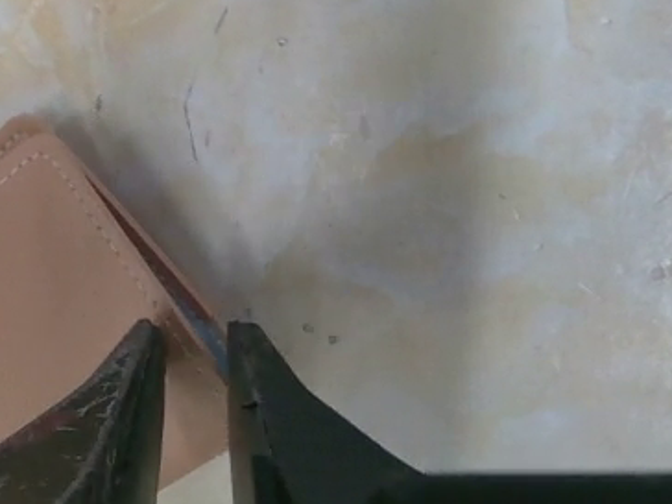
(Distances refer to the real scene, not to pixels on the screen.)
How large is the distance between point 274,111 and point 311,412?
0.074 meters

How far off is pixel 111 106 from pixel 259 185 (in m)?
0.036

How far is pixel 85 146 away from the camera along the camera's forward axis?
16.5cm

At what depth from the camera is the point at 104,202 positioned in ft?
0.501

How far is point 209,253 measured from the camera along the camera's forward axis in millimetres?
164

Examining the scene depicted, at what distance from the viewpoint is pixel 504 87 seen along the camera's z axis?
146 millimetres

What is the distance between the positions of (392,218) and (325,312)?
23 millimetres

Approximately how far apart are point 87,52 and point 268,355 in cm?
8.0

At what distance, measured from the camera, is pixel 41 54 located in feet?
0.535

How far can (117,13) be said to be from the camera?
15.8cm

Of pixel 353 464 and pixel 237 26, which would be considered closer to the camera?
pixel 353 464

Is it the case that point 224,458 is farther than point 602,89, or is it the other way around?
point 224,458

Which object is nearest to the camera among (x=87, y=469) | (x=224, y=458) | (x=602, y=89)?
(x=87, y=469)

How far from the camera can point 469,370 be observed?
157 mm

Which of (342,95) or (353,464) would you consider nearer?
(353,464)

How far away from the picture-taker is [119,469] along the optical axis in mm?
82

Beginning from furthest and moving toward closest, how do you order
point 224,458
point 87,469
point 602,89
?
point 224,458 → point 602,89 → point 87,469

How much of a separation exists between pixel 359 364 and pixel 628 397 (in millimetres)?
48

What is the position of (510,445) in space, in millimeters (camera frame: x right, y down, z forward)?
(32, 36, 158)

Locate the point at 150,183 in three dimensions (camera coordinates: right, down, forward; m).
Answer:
(-0.039, -0.014, 0.163)

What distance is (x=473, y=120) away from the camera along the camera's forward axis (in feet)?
0.485

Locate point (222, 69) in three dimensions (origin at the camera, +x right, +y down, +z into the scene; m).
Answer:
(-0.023, -0.036, 0.156)

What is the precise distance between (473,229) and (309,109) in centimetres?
3.8
